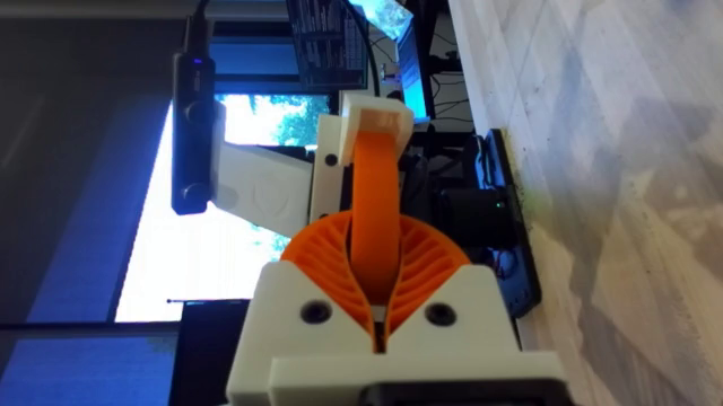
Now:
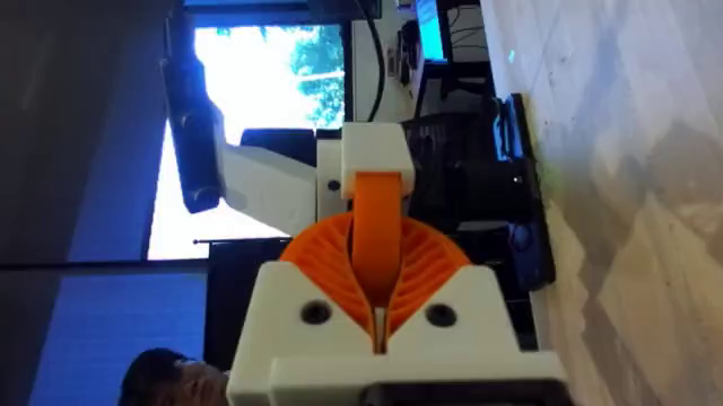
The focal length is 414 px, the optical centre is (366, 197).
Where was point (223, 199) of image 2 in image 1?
[212, 202]
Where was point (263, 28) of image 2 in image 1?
[253, 99]
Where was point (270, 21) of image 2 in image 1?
[260, 91]
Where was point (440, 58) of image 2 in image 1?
[422, 115]
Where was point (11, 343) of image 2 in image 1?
out of view
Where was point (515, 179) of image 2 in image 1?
[498, 205]
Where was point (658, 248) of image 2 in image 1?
[635, 239]
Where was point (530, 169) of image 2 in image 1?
[511, 195]
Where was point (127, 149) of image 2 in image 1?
[107, 206]
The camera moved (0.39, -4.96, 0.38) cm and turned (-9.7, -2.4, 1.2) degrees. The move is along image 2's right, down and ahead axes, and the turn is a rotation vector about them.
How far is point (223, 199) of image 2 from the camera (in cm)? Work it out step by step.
In image 1: (212, 202)
Lens distortion: small
With the camera's turn undone = (212, 202) rotated by (9.7, 2.4, -1.2) degrees = (229, 135)
Parallax in y = 135 - 199 = -64 px
Pixels from centre = 135 - 197 = -62 px
Depth = (focal length * move down - pixels from centre * move ahead) / parallax = (414 * (-4.96) - (-62) * 0.38) / (-64) = (-2053.44 - (-23.56)) / (-64) = -2029.88 / (-64) = 31.7 cm
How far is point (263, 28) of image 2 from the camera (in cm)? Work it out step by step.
In image 1: (253, 99)
Lens distortion: small
With the camera's turn undone = (253, 99) rotated by (9.7, 2.4, -1.2) degrees = (263, 25)
Parallax in y = 25 - 28 = -3 px, too small to triangulate
Depth ~ 328.3 cm
